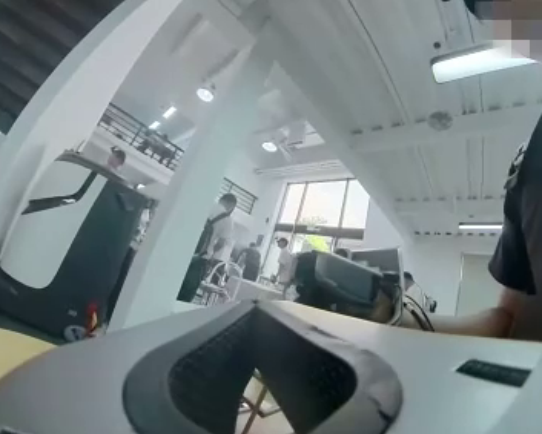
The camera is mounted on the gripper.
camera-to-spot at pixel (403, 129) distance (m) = 2.16
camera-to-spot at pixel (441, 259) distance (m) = 4.62
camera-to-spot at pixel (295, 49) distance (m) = 1.67
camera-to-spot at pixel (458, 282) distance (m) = 4.25
